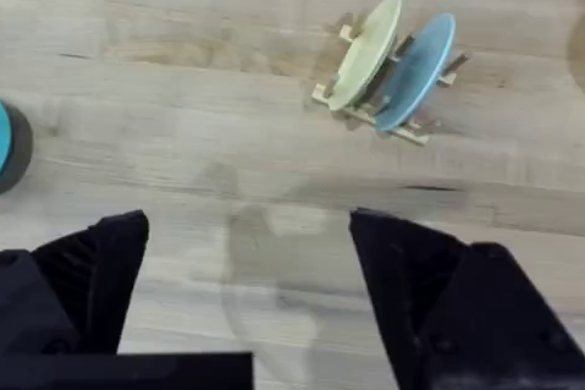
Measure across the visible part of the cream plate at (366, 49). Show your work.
Physical span ≈ 11.2 cm
Opposite edges: (330, 108), (401, 1)
Span in pixels = sqrt((401 - 330)^2 + (108 - 1)^2) = 128 px
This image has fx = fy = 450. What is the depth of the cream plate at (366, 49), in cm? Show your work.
Distance from the camera = focal length * physical span / span in pixels = 450 * 11.2 / 128 = 39.4 cm
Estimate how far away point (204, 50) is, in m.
0.483
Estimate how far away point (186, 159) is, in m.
0.479
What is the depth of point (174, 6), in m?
0.486
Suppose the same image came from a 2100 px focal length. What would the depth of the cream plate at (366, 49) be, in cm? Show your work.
Distance from the camera = focal length * physical span / span in pixels = 2100 * 11.2 / 128 = 183.8 cm
